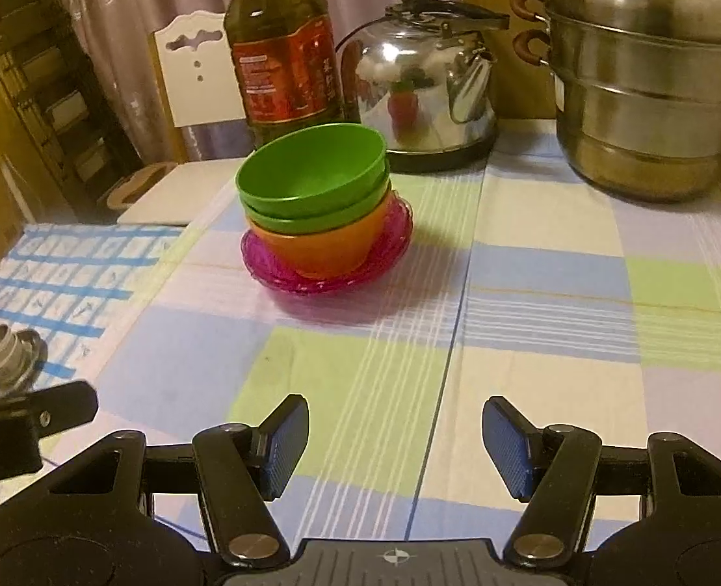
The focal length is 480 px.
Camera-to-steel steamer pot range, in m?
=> 0.428
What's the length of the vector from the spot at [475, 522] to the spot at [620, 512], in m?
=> 0.103
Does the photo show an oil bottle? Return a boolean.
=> True
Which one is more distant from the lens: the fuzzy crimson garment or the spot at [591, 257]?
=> Not in frame
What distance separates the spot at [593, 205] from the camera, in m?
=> 0.552
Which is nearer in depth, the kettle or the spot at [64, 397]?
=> spot at [64, 397]
